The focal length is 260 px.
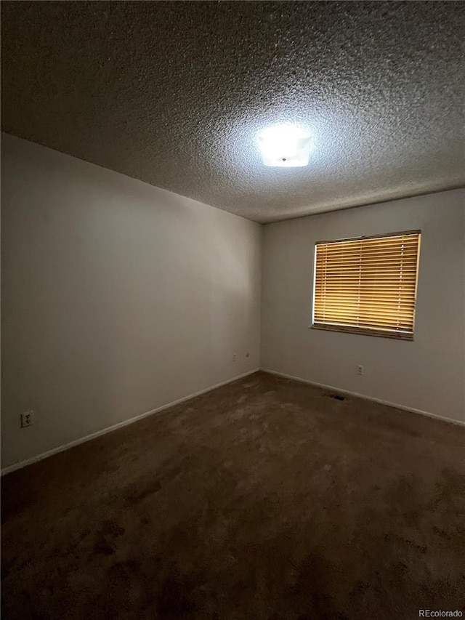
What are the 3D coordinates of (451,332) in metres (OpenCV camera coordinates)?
(2.30, 0.24, 2.71)

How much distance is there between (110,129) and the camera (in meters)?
1.72

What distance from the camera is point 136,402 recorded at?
2688 millimetres

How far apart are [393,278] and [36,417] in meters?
3.79

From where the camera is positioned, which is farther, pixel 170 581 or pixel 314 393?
pixel 314 393

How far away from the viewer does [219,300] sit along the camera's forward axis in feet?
11.7

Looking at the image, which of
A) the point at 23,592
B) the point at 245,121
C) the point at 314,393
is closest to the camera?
the point at 23,592

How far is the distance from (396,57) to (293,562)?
7.96 feet

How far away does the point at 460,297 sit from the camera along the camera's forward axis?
2.65 metres

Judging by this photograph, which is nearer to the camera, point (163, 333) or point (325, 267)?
point (163, 333)

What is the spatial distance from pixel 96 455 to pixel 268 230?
11.9 feet

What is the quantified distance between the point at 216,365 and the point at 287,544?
232 cm

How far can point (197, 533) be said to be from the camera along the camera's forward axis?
145 cm

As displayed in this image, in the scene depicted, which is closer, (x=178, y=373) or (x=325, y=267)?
(x=178, y=373)

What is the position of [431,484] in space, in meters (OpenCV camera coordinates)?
(1.43, 1.25, 1.85)

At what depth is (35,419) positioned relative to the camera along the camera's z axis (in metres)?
2.02

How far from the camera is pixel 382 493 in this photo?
177 cm

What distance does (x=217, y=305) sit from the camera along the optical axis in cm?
354

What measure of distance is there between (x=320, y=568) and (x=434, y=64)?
8.01 ft

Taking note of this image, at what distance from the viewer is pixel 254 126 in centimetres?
164

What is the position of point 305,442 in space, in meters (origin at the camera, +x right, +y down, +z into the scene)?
(0.66, 1.20, 2.34)

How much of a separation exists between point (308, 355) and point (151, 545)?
2.92 meters

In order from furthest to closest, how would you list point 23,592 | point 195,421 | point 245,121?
point 195,421 > point 245,121 > point 23,592
